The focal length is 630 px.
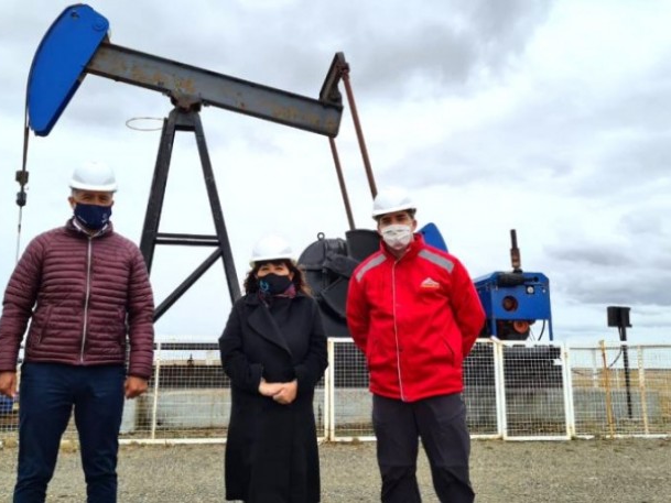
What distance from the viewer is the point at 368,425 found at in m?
7.01

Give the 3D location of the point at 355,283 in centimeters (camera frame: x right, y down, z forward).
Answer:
(10, 16, 311)

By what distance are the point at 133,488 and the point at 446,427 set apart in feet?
9.69

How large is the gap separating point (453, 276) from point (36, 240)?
188 cm

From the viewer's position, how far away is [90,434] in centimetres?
265

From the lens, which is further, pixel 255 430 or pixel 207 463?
pixel 207 463

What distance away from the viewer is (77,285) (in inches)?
105

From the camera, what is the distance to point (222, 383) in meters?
7.02

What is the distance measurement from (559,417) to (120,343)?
6166mm

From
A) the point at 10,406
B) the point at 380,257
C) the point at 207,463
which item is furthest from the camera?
the point at 10,406

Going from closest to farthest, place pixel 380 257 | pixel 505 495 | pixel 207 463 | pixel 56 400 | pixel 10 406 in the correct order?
1. pixel 56 400
2. pixel 380 257
3. pixel 505 495
4. pixel 207 463
5. pixel 10 406

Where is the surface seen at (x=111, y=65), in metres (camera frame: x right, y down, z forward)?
(-2.64, -2.20, 7.32)

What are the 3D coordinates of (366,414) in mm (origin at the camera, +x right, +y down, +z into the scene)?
(347, 1839, 7066)

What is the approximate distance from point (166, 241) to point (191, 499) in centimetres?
349

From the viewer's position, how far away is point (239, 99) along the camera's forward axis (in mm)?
7796

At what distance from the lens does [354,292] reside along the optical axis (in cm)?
310

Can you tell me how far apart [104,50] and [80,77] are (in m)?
0.47

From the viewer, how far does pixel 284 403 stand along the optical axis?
265cm

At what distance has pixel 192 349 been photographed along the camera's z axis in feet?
22.4

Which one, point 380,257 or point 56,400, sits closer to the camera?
point 56,400

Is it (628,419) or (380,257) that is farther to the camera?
(628,419)

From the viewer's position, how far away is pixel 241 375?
2.65m

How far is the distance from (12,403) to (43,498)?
5.29m
